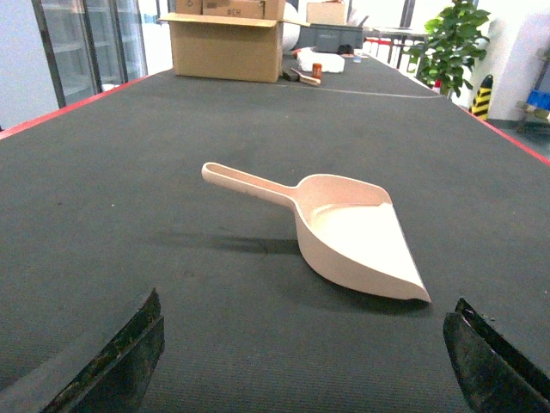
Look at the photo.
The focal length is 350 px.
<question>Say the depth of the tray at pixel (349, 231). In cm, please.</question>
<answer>From where the picture was taken, the tray at pixel (349, 231) is about 50.4 centimetres away.</answer>
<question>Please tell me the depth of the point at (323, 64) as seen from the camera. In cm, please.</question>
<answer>The estimated depth of the point at (323, 64) from the camera is 194.6 centimetres.</answer>
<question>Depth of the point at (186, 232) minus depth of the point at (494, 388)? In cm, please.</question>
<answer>Measured from the camera, the point at (186, 232) sits behind the point at (494, 388) by 40.0 centimetres.</answer>
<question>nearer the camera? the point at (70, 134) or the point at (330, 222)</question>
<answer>Of the point at (70, 134) and the point at (330, 222), the one in front from the camera's view is the point at (330, 222).</answer>
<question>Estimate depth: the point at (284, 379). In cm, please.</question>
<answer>The camera sees the point at (284, 379) at a depth of 30.6 centimetres.</answer>
